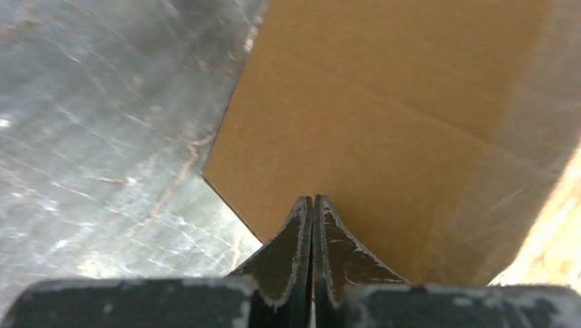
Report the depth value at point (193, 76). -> roughly 20.1 centimetres
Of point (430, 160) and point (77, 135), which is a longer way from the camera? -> point (77, 135)
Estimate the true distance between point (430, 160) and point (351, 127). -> roughly 3.5 centimetres
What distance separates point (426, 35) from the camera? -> roughly 12.5 centimetres
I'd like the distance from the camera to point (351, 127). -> roughly 14.7 centimetres
